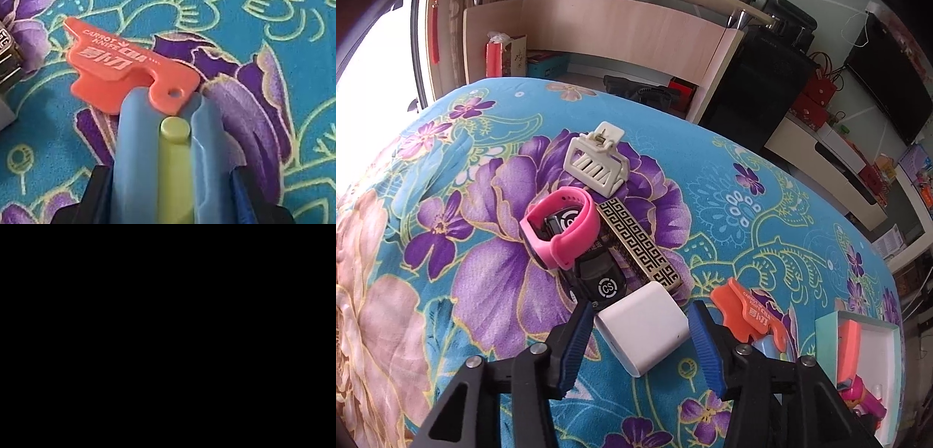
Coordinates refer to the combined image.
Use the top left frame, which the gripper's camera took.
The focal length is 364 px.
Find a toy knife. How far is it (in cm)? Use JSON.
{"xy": [163, 184], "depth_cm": 10.9}
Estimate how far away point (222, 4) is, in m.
0.186
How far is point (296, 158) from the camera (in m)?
0.137
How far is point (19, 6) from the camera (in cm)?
20.9
